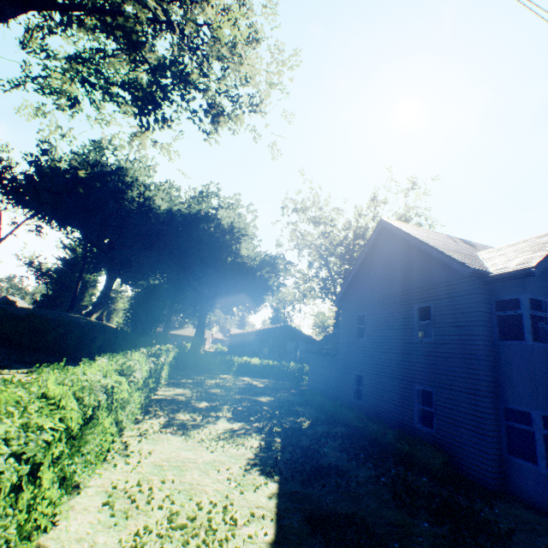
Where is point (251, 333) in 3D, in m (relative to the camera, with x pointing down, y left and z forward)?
(7.87, 3.00, 36.25)

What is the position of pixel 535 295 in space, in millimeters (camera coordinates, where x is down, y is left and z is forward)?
(718, -8600, 9008)

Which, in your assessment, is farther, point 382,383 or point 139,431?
point 382,383

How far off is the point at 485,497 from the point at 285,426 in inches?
281

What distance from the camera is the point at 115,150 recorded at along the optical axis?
4366cm

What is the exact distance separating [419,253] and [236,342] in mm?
35940

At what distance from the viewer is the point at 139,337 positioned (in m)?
27.2

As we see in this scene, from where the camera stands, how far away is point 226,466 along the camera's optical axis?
7645mm

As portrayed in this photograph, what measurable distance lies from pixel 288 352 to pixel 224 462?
97.8 feet

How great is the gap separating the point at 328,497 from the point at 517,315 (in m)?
8.41

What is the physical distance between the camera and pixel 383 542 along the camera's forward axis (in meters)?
5.27

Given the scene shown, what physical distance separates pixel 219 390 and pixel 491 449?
15.3 meters

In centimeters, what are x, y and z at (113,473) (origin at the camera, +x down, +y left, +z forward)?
(471, 378, 646)

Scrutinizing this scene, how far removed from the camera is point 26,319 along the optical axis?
24859 mm

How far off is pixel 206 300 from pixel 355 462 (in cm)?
3785

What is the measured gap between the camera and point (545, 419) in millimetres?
8477

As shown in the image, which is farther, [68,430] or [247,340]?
[247,340]

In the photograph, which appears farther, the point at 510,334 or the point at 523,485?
the point at 510,334

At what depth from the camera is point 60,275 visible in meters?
67.4

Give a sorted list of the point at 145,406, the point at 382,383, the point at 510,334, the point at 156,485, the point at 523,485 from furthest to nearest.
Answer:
the point at 382,383 → the point at 145,406 → the point at 510,334 → the point at 523,485 → the point at 156,485

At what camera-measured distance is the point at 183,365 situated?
2839 centimetres

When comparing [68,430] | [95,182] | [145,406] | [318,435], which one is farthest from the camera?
[95,182]

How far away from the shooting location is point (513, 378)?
882 centimetres
